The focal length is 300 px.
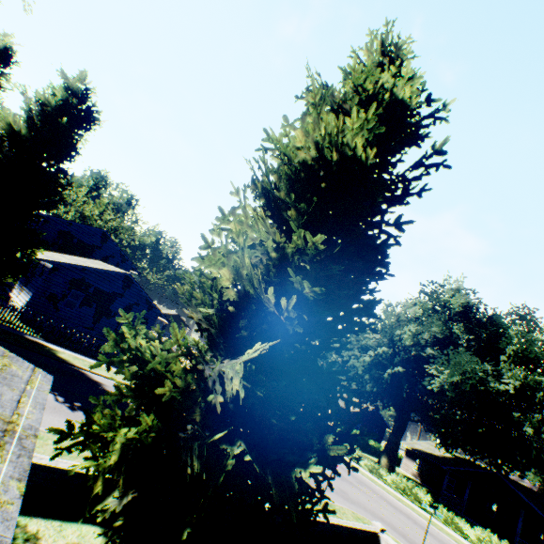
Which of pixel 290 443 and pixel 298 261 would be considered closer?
pixel 290 443

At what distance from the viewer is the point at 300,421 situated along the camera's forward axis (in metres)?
6.16

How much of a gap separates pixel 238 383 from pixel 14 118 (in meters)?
21.6

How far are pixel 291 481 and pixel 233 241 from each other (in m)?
6.41

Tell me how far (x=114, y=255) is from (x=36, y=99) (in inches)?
757

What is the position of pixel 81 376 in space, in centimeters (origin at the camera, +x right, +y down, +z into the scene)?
(-1036, 568, 1575)

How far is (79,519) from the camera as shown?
643 centimetres

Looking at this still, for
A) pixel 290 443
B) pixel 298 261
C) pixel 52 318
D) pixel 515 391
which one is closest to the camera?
pixel 290 443

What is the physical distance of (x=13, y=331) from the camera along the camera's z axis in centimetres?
1722

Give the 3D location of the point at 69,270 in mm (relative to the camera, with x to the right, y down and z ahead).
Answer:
(-15568, -107, 22483)

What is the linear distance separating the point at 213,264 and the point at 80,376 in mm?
13907

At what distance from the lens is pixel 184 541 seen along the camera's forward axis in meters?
7.46

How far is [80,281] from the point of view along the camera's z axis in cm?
2320

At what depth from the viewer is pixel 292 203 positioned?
7.69m

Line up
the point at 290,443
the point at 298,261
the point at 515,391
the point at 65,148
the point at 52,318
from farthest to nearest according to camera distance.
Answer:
the point at 515,391 > the point at 52,318 > the point at 65,148 > the point at 298,261 > the point at 290,443

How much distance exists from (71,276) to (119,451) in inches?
846

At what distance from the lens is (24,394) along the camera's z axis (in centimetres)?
300

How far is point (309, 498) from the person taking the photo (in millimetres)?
6517

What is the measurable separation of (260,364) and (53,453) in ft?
21.4

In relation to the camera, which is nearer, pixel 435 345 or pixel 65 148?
pixel 65 148

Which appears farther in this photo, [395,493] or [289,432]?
[395,493]

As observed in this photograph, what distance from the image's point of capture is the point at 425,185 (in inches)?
354

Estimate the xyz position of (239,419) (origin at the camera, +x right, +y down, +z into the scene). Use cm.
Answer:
(-70, 311, 618)
